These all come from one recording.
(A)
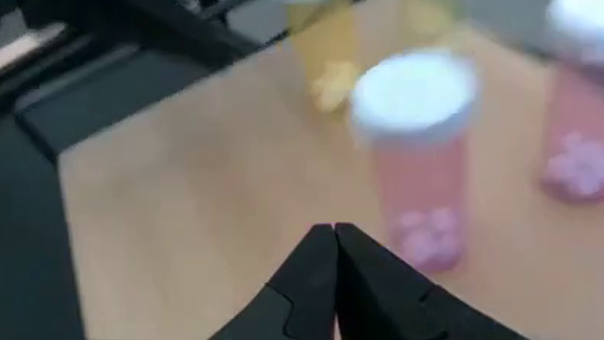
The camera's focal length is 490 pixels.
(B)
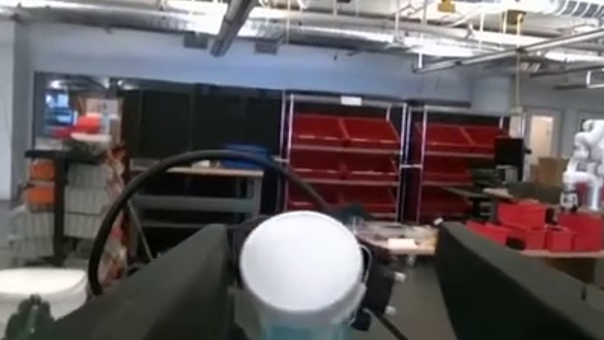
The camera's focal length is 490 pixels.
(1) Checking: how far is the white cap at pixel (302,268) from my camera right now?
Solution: About 10.1 centimetres
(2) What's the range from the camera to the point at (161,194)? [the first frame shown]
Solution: About 19.6 centimetres
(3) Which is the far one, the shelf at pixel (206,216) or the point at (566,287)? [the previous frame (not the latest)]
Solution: The shelf at pixel (206,216)
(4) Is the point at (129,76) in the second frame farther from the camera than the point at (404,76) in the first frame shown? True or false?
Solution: True
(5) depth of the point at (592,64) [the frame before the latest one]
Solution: About 11.5 centimetres
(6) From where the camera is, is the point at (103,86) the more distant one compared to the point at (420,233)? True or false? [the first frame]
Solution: True
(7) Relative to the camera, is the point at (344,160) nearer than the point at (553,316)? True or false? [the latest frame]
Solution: False
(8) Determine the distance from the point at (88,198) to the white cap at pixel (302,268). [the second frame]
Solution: About 274.0 centimetres
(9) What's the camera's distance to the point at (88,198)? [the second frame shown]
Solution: About 258.5 centimetres
